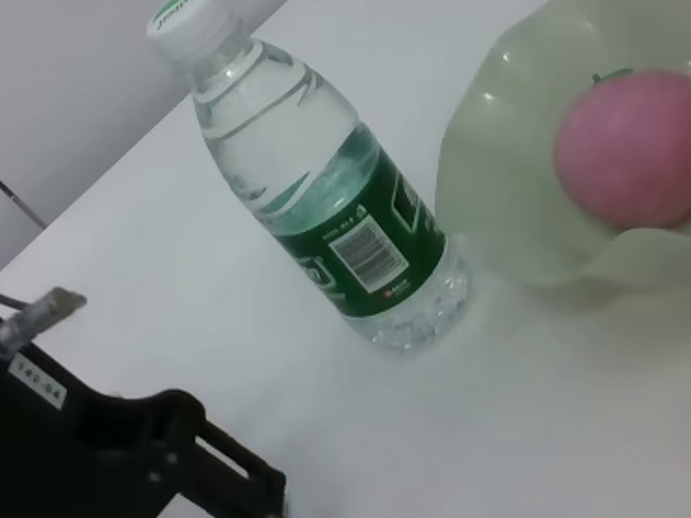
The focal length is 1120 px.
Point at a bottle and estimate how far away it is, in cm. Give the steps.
Pixel: (294, 151)
Opposite edges: (166, 6), (449, 326)
Size in pixels = sqrt((449 - 166)**2 + (326 - 6)**2) = 427 px
Physical size ~ 17.9 cm
Depth = focal length * physical size / size in pixels = 1120 * 17.9 / 427 = 47.0 cm
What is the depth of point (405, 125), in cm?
64.0
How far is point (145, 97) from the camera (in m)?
0.888
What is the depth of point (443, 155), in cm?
48.3
